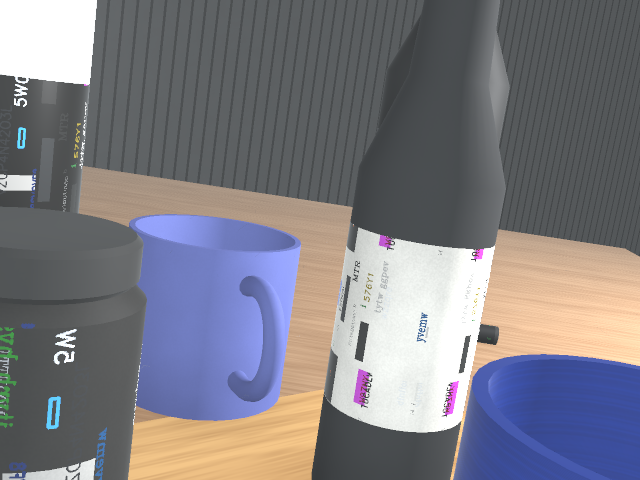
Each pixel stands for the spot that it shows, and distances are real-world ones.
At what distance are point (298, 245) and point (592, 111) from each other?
13.231ft

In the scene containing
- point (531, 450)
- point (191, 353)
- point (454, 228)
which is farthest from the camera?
point (191, 353)

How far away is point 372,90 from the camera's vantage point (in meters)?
3.295

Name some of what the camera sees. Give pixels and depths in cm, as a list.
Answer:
- mug (213,315): 35.9 cm

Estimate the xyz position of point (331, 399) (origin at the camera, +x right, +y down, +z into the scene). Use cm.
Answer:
(0.5, 6.6, 31.1)

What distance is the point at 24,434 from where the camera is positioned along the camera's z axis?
7.95 inches

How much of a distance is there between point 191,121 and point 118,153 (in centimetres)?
30.9

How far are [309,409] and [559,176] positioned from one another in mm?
3903

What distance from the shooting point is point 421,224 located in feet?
0.918

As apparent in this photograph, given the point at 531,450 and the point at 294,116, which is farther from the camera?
the point at 294,116

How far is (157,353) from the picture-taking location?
0.365 metres

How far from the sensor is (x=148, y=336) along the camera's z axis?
0.366 meters

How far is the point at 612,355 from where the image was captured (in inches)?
23.25

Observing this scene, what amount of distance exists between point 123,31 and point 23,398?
2.677 m

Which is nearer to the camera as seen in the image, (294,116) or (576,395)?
(576,395)

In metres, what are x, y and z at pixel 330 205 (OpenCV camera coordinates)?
(0.017, -0.055, 1.204)

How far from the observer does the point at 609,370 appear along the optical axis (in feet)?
0.542

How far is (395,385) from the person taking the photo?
291 millimetres
